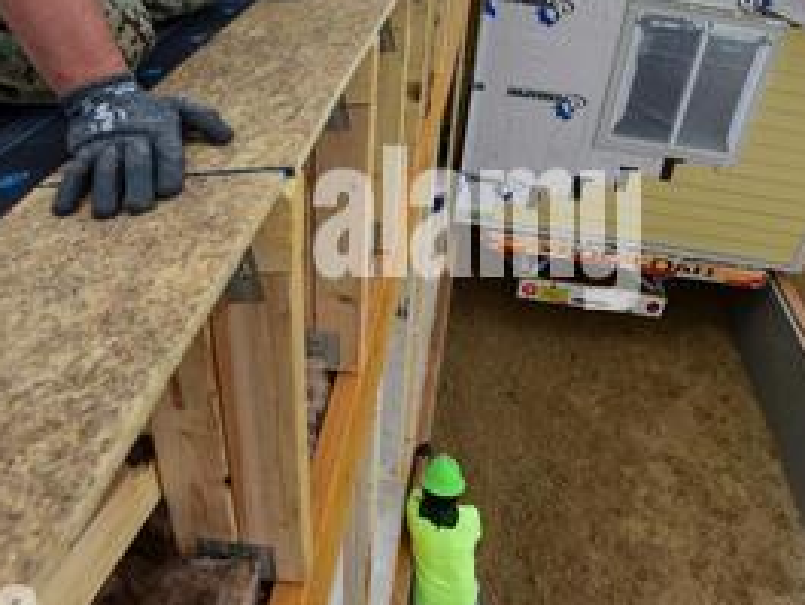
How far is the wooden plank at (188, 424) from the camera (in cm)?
131.7
